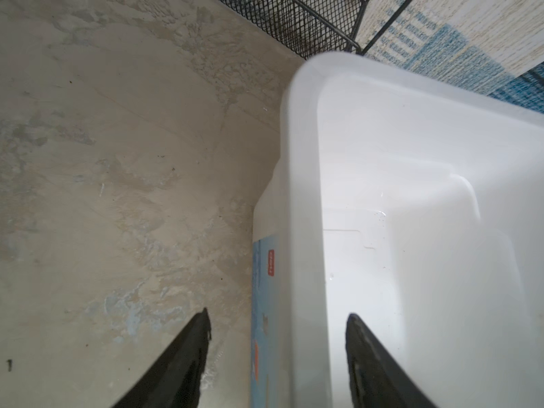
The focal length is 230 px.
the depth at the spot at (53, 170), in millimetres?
207 millimetres.
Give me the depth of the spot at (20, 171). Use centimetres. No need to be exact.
20 centimetres.
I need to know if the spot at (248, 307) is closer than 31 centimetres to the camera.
Yes.
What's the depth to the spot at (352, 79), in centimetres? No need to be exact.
11 centimetres.
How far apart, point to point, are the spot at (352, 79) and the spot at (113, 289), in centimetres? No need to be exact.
24 centimetres.
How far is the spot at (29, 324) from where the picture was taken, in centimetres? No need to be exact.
18 centimetres.
